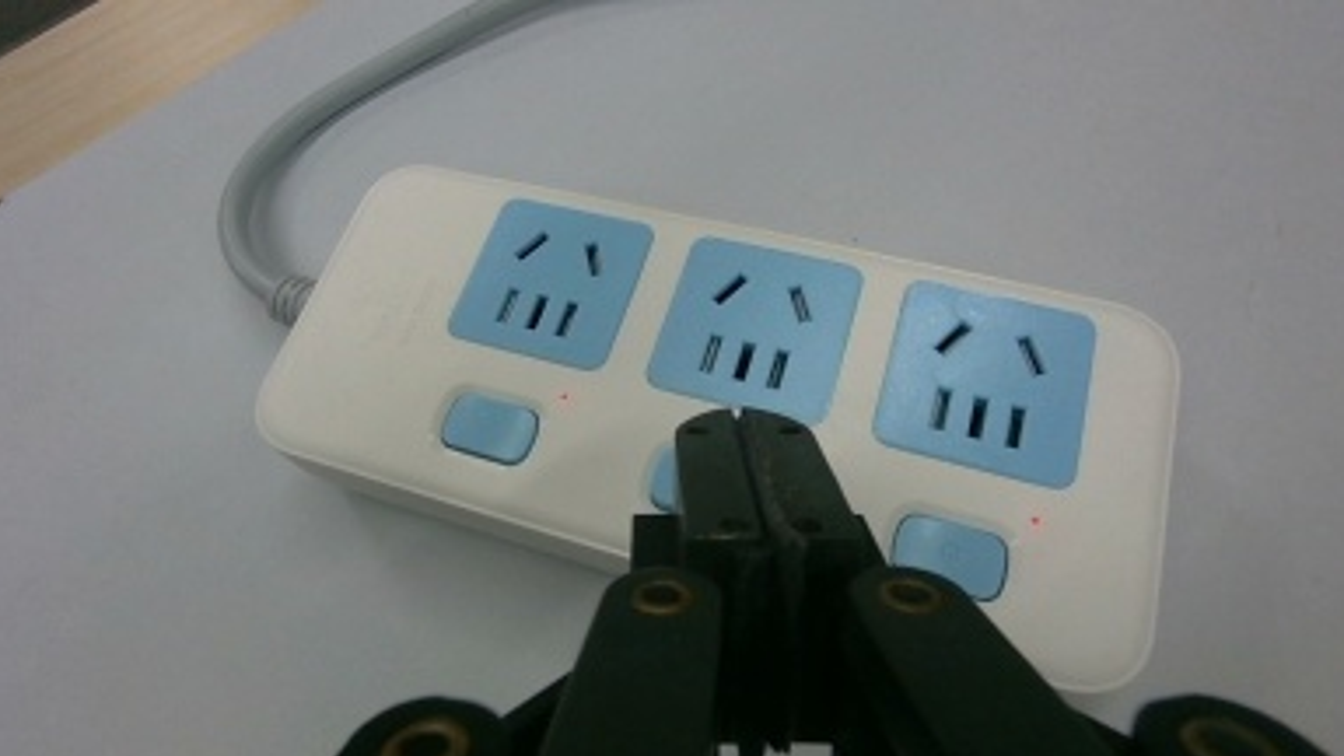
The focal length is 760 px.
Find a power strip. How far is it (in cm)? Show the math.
Position in the image: (533, 323)
Endpoints: (316, 294), (1163, 516)
Span in the image = √((1163 − 316)² + (516 − 294)²) = 876 px
Physical span ≈ 16.3 cm
Distance from the camera = focal length × physical span ÷ span in the image = 760 × 16.3 ÷ 876 = 14.1 cm
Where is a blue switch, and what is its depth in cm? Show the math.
Position in the image: (939, 547)
Endpoints: (898, 529), (1007, 576)
Span in the image = √((1007 − 898)² + (576 − 529)²) = 119 px
Physical span ≈ 1.9 cm
Distance from the camera = focal length × physical span ÷ span in the image = 760 × 1.9 ÷ 119 = 12.1 cm
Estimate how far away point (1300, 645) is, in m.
0.14
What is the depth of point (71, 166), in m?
0.22
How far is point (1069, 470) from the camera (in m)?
0.13
